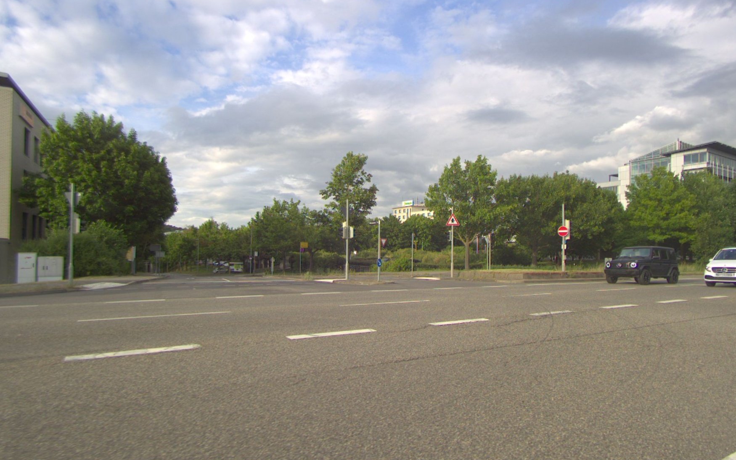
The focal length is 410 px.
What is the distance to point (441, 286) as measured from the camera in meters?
16.3

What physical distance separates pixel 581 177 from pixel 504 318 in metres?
42.5

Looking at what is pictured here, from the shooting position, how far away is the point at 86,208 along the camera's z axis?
30.8 metres

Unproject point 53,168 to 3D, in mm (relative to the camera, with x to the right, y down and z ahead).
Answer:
(-23773, -4438, 30894)

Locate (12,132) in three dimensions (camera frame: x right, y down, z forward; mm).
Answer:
(-27619, -7296, 31753)

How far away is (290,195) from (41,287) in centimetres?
5214

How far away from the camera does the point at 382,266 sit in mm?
44609

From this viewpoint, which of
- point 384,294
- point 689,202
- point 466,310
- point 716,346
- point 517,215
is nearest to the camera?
point 716,346

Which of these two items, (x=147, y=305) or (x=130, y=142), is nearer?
(x=147, y=305)

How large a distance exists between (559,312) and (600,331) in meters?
2.30

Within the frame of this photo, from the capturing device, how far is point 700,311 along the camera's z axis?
31.3 feet

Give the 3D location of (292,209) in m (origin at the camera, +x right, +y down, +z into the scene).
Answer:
(-9.96, -2.56, 54.14)

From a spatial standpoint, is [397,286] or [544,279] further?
[544,279]

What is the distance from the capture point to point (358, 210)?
46870 mm

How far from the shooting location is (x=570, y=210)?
137ft

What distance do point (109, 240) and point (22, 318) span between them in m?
24.8

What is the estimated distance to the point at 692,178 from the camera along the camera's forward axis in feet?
187

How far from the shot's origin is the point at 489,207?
39208 millimetres

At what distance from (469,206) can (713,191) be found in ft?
129

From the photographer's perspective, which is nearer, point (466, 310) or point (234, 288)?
point (466, 310)

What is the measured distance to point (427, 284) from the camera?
56.5 feet

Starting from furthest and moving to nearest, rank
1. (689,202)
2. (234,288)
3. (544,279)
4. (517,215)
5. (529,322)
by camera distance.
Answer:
(689,202), (517,215), (544,279), (234,288), (529,322)

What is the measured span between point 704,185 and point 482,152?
120 feet
